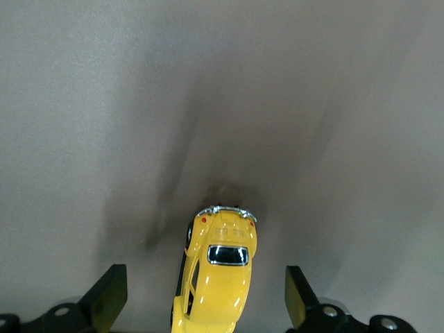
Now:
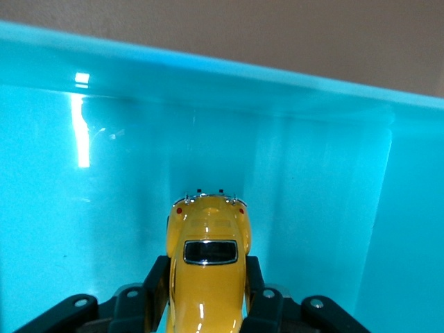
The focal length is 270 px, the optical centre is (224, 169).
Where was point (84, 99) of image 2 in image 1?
out of view
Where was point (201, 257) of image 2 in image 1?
moved
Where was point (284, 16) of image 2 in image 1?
[144, 262]
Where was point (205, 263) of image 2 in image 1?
moved
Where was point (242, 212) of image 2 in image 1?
moved
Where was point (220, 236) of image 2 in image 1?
moved
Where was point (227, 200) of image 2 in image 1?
moved
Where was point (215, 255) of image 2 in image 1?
moved
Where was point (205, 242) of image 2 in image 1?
moved
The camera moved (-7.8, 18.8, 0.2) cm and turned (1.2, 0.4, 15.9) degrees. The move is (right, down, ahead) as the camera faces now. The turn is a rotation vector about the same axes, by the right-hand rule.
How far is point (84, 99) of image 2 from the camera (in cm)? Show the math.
Match in image 1: out of view, so can't triangulate
Depth by eye ≈ 15.5 cm
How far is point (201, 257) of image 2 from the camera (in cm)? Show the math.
Match in image 1: it moved, so can't triangulate
Depth by eye ≈ 12.7 cm
